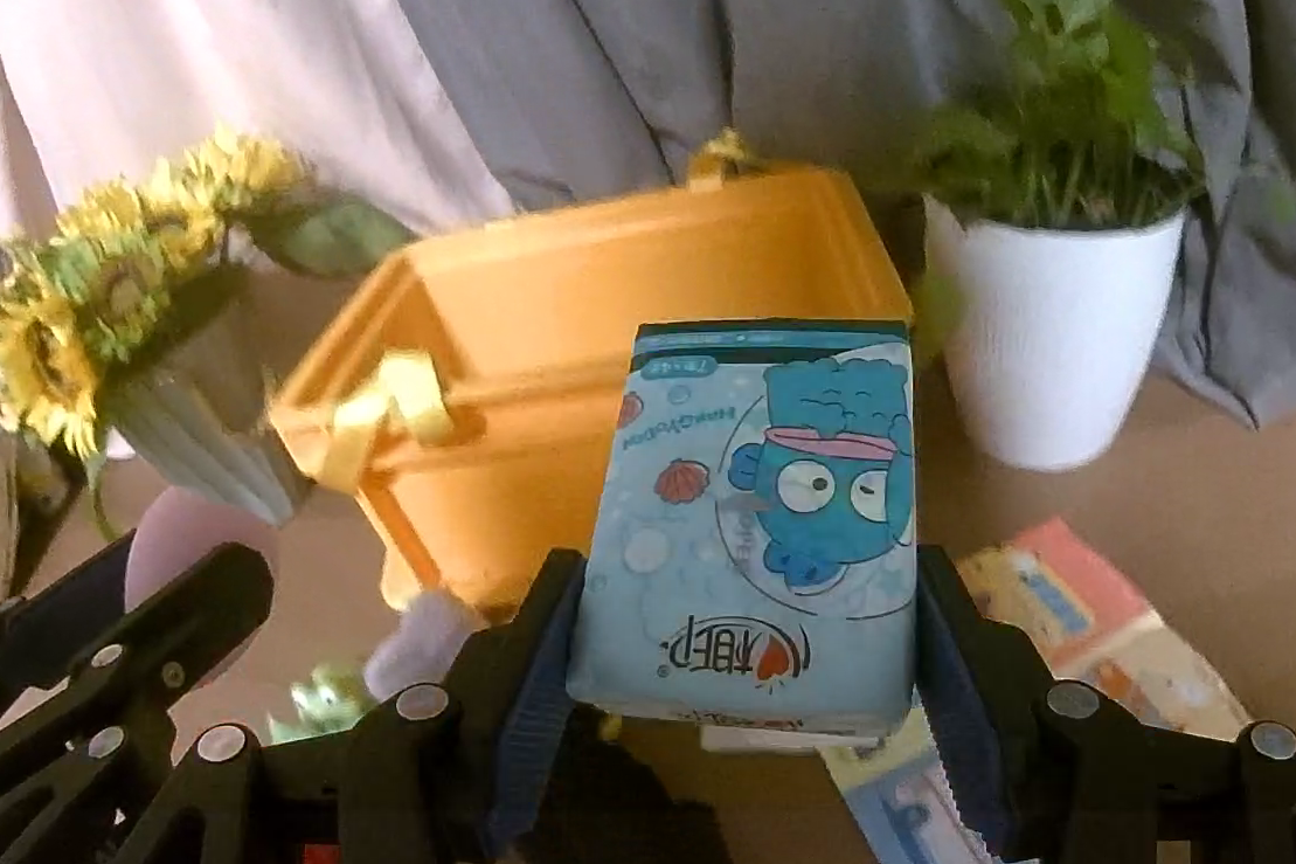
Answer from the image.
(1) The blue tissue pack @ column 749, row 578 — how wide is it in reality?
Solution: The blue tissue pack @ column 749, row 578: about 4.8 cm.
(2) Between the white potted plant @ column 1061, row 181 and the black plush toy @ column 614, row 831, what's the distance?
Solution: Estimated: 35.1 cm.
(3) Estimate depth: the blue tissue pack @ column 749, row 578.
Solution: It's 9.9 cm away.
